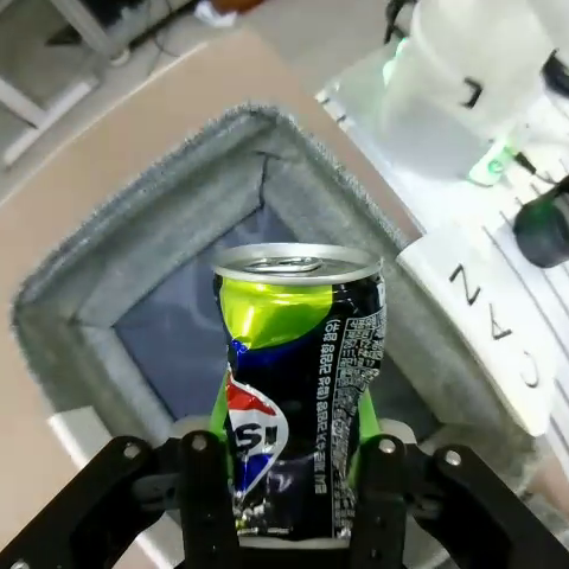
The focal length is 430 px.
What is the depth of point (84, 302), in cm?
30.4
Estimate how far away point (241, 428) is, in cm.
11.3
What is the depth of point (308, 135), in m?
0.216
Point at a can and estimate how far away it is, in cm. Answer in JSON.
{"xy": [301, 305], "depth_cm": 10.7}
